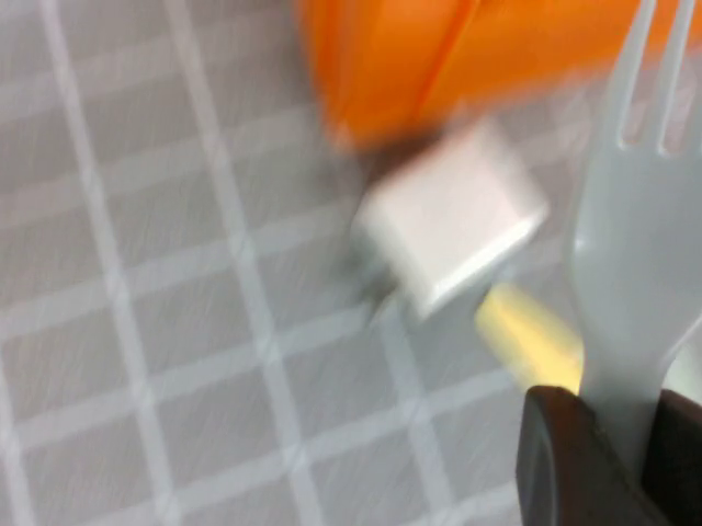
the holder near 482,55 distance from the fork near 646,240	14cm
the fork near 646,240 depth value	12cm
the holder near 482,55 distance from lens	24cm
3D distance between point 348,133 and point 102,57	10cm
